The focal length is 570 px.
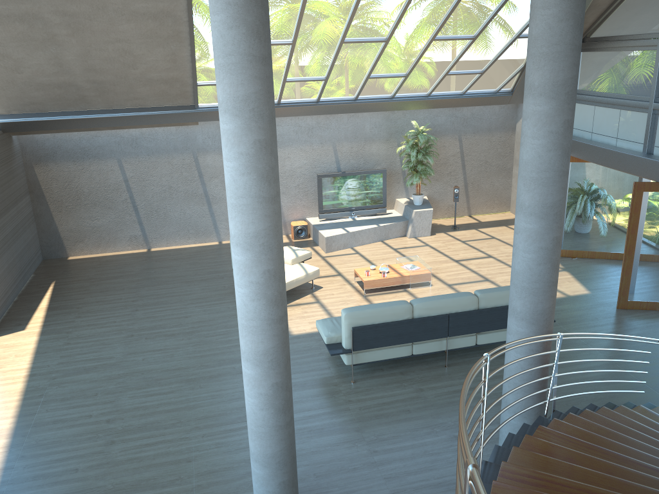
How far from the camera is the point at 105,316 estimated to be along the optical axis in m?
9.08

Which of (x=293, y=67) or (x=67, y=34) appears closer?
(x=67, y=34)

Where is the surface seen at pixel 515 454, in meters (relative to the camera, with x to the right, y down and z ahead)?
(1.23, 1.37, 3.77)

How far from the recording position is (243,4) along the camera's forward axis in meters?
3.51

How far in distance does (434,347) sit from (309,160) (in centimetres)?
650

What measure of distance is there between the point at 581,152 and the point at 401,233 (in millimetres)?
4086

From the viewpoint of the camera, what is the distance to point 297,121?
12.3 metres

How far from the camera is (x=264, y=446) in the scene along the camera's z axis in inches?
178

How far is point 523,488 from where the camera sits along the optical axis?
3130mm

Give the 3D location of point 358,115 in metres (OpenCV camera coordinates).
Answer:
(0.63, -2.90, 12.57)

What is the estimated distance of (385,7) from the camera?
8220 millimetres

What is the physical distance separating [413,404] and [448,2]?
5.72 m

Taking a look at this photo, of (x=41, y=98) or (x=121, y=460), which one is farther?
(x=41, y=98)

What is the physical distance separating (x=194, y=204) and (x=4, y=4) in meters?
5.75

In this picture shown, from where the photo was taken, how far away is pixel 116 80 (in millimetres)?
9245

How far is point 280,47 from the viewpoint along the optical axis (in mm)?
8893

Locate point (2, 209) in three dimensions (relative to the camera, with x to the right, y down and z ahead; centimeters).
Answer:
(-560, -65, 979)

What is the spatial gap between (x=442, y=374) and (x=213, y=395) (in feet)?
9.24

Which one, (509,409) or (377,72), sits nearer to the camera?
(509,409)

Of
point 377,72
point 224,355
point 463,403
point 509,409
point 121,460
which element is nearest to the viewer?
point 463,403

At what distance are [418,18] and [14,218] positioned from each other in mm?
7835

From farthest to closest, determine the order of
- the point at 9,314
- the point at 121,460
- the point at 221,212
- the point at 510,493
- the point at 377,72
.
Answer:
the point at 221,212
the point at 377,72
the point at 9,314
the point at 121,460
the point at 510,493

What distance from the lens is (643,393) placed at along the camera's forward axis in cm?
658
